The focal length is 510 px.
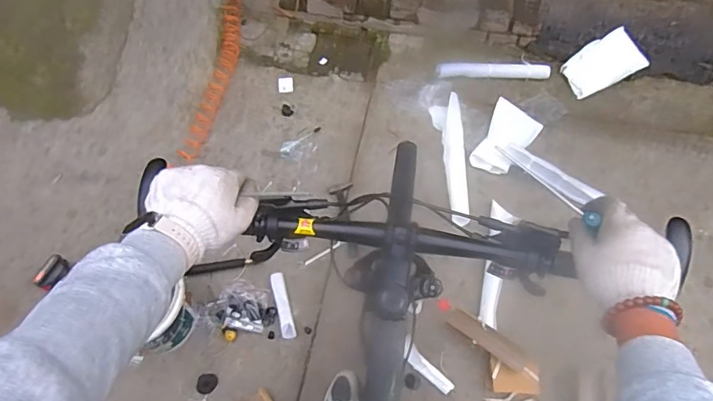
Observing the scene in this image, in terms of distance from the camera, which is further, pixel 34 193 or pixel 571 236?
pixel 34 193

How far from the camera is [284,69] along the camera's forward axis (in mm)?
2059

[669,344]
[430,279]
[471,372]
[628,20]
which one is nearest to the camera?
[669,344]

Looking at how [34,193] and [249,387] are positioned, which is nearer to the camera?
[249,387]

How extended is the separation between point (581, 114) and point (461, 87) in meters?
0.475

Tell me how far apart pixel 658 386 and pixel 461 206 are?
1328 mm

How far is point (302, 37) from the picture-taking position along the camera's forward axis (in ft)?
6.988

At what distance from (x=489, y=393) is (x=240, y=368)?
738 mm

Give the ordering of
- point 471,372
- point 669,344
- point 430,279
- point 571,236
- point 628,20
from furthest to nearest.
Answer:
point 628,20 > point 471,372 > point 430,279 > point 571,236 > point 669,344

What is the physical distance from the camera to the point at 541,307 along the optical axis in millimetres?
1524

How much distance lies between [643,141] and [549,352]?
3.054 ft

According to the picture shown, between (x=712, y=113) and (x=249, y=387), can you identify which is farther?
(x=712, y=113)

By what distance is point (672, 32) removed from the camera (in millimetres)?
2001

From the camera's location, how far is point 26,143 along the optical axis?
6.164 ft

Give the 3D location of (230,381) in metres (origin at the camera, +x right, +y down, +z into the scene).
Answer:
(-0.375, 0.539, 1.507)

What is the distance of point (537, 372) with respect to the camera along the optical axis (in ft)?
4.924

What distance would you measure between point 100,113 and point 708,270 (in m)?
2.215

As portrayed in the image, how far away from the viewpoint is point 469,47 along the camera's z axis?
2.113 metres

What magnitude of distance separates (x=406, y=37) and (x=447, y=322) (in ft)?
3.954

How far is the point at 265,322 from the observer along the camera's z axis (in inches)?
62.20

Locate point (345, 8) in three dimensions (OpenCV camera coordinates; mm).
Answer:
(-48, -807, 2138)

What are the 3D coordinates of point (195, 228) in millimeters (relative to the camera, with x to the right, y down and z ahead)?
(-183, 31, 578)

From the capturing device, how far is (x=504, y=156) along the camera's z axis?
1812 millimetres
